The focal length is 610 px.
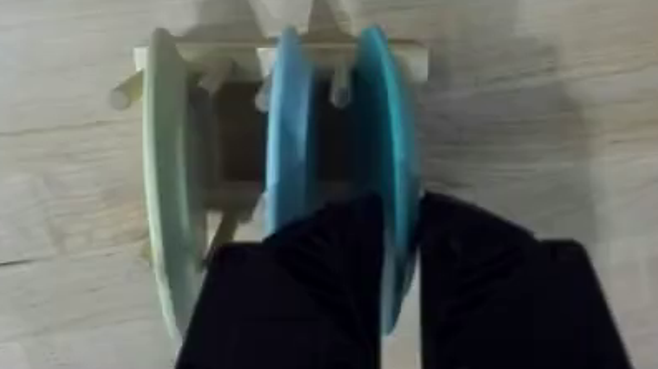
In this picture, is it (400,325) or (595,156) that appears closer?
(595,156)

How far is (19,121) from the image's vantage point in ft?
0.973

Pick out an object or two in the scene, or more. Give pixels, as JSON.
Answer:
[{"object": "light-blue plate", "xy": [285, 124]}, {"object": "turquoise plate", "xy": [387, 139]}]

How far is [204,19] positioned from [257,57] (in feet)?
0.096

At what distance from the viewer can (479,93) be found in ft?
0.924

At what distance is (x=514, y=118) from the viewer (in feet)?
0.937

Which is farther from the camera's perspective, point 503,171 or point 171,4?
point 503,171

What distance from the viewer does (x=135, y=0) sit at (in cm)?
27.4

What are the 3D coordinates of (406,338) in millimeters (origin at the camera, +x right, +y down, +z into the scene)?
(44, 85, 336)

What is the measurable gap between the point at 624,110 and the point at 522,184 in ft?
0.200

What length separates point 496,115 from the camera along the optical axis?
0.935 ft

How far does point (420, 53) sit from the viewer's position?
0.265 m

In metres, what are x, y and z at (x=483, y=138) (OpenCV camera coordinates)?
(0.075, -0.023, 0.290)

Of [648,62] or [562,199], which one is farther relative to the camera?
[562,199]

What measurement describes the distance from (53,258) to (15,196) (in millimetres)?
37

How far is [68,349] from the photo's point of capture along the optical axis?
1.129ft

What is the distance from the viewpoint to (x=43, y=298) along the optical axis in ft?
1.090
